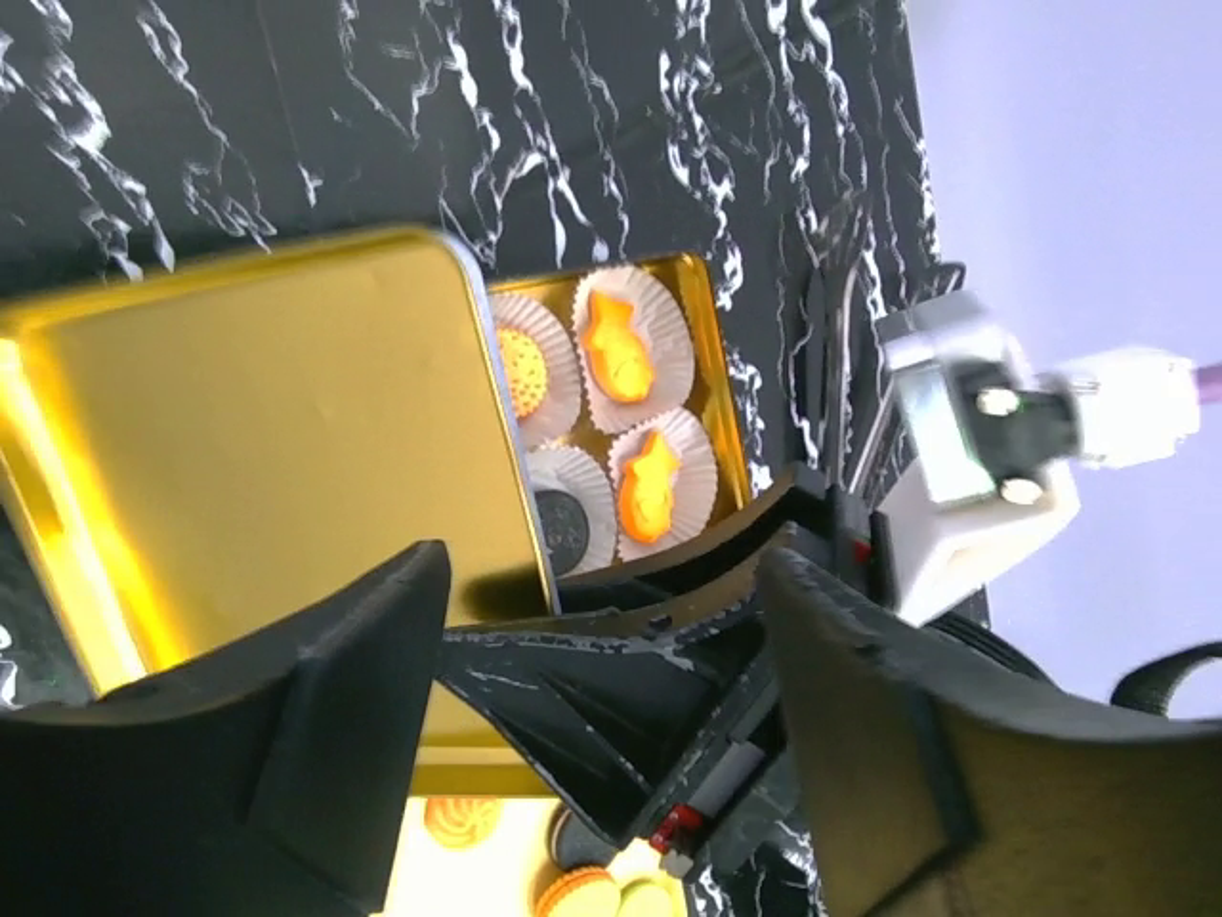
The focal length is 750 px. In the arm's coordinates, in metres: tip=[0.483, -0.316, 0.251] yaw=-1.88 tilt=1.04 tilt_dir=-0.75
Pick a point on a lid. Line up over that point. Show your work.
Lid: pixel (251, 459)
Going straight down, the gripper lands at: (302, 515)
Offset right in the picture ≈ -0.041 m
Offset up in the picture ≈ 0.022 m
Picture right, in the arm's axes = (cos(yaw), sin(yaw)) = (cos(-1.88), sin(-1.88)) = (-0.304, -0.953)
Picture up, in the arm's axes = (-sin(yaw), cos(yaw)) = (0.953, -0.304)
Move = offset right * picture right + offset up * picture up = -0.041 * (-0.304, -0.953) + 0.022 * (0.953, -0.304) = (0.033, 0.032) m
Target = tip + move = (0.483, -0.316) + (0.033, 0.032) = (0.516, -0.284) m
Length of the move = sqrt(0.033^2 + 0.032^2) = 0.046 m
Lined up before moving (within 0.02 m)? 0.046 >= 0.02, so no
